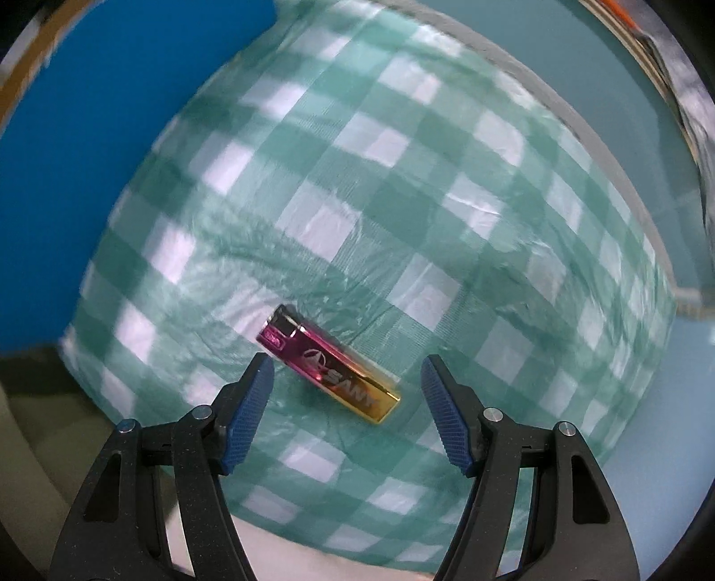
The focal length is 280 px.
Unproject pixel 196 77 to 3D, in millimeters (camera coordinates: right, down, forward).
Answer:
(-96, -135, 117)

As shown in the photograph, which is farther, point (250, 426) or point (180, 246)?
point (180, 246)

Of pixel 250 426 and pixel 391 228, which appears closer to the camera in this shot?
pixel 250 426

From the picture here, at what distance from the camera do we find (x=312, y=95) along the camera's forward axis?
0.127 meters

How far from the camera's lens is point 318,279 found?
129 mm

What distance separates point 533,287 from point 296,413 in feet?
0.481

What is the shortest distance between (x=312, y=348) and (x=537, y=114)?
0.209 meters

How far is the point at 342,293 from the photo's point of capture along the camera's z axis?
13.0 centimetres

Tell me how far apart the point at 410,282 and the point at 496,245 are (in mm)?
53

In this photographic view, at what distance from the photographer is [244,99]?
0.127m

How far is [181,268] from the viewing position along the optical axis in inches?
5.06

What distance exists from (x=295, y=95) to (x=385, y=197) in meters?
0.082

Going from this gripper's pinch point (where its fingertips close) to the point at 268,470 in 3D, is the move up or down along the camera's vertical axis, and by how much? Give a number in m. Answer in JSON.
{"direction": "down", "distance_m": 0.069}

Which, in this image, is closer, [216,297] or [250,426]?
[250,426]

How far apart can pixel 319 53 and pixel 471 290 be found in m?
0.170

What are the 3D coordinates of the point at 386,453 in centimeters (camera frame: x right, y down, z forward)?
(2.2, 9.1, 13.1)

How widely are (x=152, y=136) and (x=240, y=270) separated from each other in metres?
0.112

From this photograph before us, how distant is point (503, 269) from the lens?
13.0 cm

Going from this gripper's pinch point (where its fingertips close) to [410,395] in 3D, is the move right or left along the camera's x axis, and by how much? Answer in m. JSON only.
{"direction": "right", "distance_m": 0.031}

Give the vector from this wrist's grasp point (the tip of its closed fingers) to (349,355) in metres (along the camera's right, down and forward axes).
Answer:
(0.001, -0.004, 0.001)

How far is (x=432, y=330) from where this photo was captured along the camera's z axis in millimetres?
130

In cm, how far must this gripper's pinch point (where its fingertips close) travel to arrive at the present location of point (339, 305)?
2.9

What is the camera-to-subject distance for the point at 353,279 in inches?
5.10

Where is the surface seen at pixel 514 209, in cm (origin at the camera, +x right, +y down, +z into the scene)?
(9.4, -4.4, 12.9)

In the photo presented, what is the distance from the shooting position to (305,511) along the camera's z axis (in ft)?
0.428
